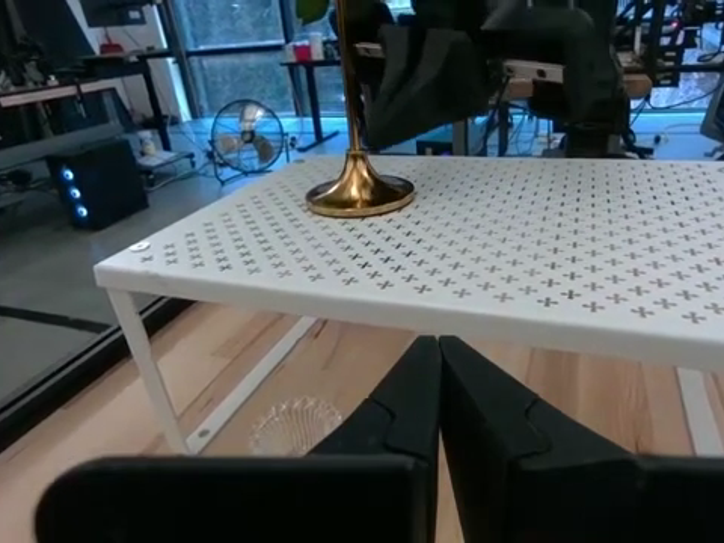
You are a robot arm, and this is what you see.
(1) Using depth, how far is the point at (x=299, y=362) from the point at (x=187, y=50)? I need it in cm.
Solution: Roughly 526 cm in a straight line.
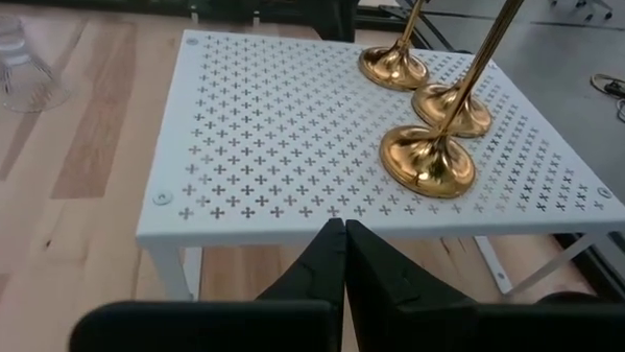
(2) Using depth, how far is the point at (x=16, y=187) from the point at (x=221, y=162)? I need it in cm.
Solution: Roughly 26 cm in a straight line.
